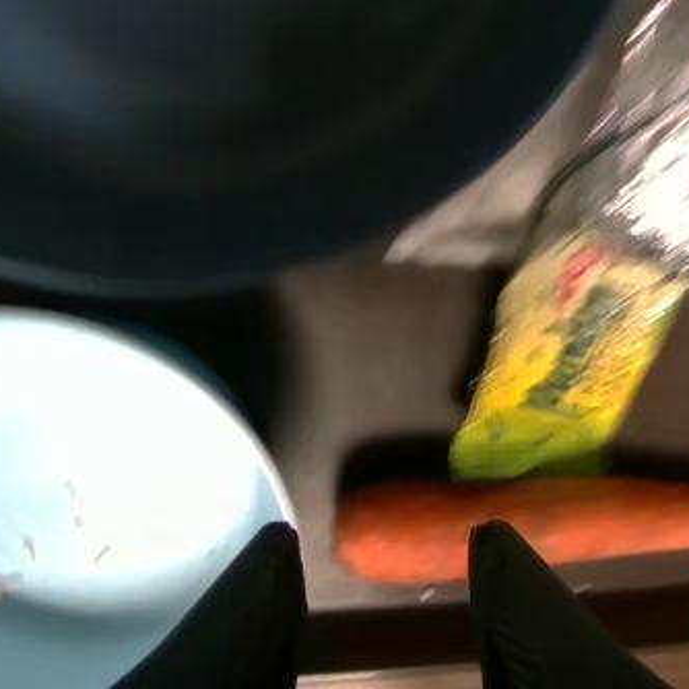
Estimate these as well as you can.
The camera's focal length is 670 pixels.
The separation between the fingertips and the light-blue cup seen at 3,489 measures 5.5 in.
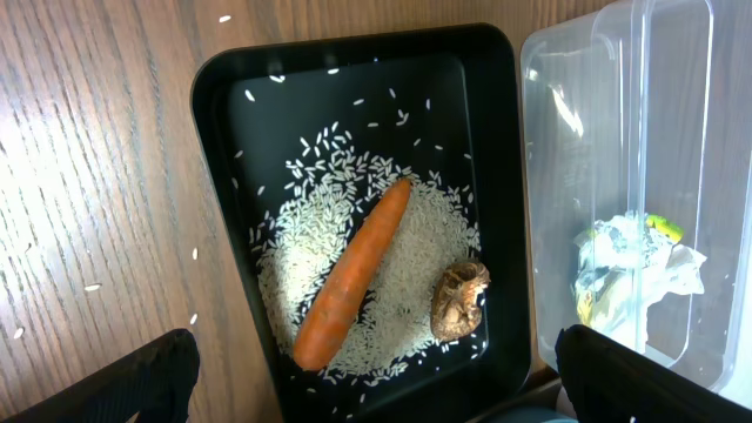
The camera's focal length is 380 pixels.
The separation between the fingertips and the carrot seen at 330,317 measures 5.7 in.
